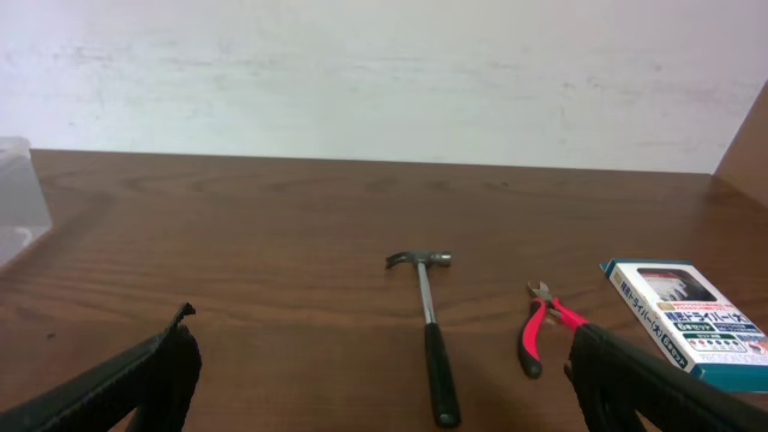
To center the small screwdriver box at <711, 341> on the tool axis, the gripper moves 25.1 cm to the right and 13.9 cm down.
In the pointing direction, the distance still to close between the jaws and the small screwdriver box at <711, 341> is 15.7 cm.
